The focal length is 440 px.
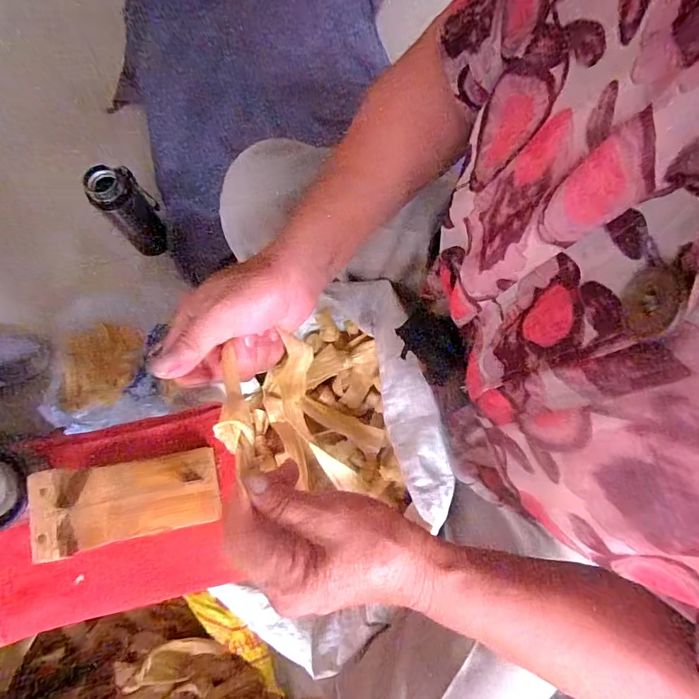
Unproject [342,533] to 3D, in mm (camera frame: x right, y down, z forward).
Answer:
(-4, 98, 233)

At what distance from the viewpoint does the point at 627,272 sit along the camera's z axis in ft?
0.593

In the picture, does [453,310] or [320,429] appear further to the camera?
[320,429]

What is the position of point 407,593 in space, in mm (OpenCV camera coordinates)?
(32, 135, 241)

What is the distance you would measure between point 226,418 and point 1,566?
24.7 cm

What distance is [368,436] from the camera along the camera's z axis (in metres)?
0.501

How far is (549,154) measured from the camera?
209mm

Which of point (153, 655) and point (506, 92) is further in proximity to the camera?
point (153, 655)

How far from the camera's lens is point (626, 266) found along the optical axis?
0.594 feet

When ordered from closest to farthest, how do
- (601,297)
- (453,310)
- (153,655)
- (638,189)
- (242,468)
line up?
(638,189) → (601,297) → (242,468) → (453,310) → (153,655)

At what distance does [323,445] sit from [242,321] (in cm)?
24.7

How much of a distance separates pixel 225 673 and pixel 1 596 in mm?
451

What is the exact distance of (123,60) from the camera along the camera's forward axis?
72.5 cm

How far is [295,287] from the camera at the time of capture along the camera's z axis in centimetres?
30.6

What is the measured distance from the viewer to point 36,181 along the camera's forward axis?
80.4 centimetres

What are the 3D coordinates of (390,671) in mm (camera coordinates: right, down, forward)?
(32, 252, 344)

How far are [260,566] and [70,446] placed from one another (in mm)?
232

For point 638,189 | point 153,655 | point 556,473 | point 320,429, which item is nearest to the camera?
point 638,189

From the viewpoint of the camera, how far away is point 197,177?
2.568 ft

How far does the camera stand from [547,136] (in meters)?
0.212

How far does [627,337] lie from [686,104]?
0.273 ft

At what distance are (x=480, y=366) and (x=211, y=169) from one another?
694 mm

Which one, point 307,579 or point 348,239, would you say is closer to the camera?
point 307,579
